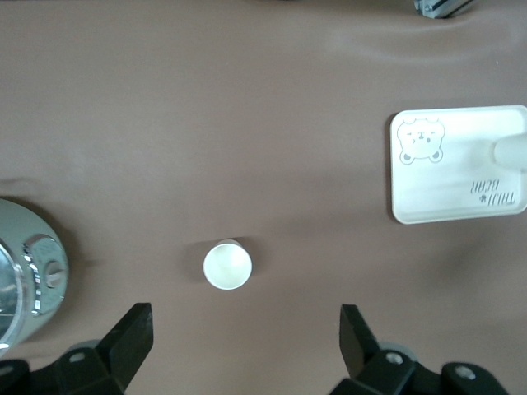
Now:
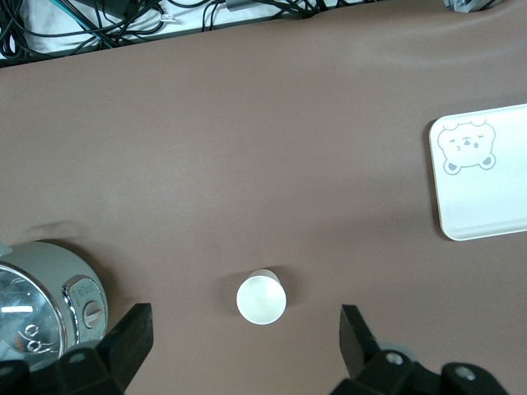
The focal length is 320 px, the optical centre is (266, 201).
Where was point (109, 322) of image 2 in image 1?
[69, 282]
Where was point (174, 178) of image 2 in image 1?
[147, 143]
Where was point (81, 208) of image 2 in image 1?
[43, 166]
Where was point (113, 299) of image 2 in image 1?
[74, 260]
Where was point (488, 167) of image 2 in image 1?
[436, 160]
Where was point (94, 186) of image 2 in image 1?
[58, 144]
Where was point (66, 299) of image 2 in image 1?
[26, 256]
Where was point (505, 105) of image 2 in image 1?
[455, 107]
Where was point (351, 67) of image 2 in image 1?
[327, 54]
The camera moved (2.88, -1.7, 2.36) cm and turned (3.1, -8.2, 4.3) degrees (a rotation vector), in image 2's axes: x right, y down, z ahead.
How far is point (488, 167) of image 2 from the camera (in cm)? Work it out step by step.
Match in image 1: (436, 160)
Lens distortion: small
With the camera's turn undone = (436, 160) rotated by (-3.1, 8.2, -4.3) degrees = (495, 159)
Shift in y = 159 - 167 = -8 px, too small to triangulate
Depth: about 56.3 cm
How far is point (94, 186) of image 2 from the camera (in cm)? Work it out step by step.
Match in image 1: (58, 144)
Lens distortion: small
With the camera's turn undone = (58, 144) rotated by (-3.1, 8.2, -4.3) degrees = (116, 178)
Shift in x = 116 - 94 = 22 px
Pixels from centre = 116 - 266 = -150 px
Depth = (focal length * move right - pixels from centre * move ahead) / shift = (320 * 2.88 - (-150) * 2.36) / 22 = (921.6 - (-354)) / 22 = 1275.6 / 22 = 58.0 cm
